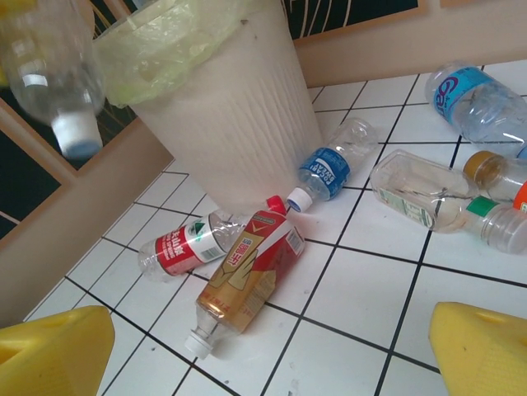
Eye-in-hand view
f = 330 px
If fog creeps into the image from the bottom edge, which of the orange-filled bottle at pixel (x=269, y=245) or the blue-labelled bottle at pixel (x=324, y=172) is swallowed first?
the orange-filled bottle
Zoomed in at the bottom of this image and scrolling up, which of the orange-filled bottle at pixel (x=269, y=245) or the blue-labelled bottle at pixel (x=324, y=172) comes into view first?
the orange-filled bottle
